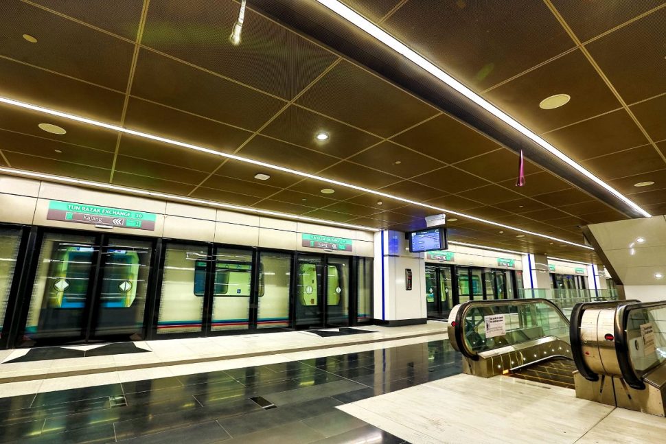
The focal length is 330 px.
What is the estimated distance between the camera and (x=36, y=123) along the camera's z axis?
13.6 ft

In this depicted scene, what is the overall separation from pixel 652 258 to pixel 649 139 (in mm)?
7651

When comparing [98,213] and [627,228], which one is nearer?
[98,213]

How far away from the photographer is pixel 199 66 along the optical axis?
3.03 meters

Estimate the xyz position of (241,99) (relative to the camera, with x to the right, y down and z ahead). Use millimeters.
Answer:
(-997, -1337, 3545)

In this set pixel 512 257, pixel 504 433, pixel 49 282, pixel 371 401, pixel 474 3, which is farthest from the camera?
pixel 512 257

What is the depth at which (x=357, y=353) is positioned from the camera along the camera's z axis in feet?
21.3

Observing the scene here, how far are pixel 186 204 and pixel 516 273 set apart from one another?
56.6ft

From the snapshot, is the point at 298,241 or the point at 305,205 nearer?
the point at 305,205

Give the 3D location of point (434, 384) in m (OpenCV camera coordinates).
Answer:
(1.40, 2.25, 4.51)

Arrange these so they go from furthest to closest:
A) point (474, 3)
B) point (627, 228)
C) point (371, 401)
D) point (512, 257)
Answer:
1. point (512, 257)
2. point (627, 228)
3. point (371, 401)
4. point (474, 3)

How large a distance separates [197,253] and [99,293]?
2177mm

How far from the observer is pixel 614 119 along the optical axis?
12.5 feet

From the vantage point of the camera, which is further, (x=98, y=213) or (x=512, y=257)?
(x=512, y=257)

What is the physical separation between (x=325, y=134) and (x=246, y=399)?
342cm

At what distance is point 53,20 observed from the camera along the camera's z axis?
2514mm

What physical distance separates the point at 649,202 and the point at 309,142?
800cm

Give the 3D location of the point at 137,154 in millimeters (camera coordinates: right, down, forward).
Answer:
(-3049, -1061, 5086)

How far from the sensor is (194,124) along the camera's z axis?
413 cm

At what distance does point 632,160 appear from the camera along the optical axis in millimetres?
4961

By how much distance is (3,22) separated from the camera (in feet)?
8.30

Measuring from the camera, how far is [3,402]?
3.64 metres

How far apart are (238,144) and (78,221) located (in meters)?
4.71
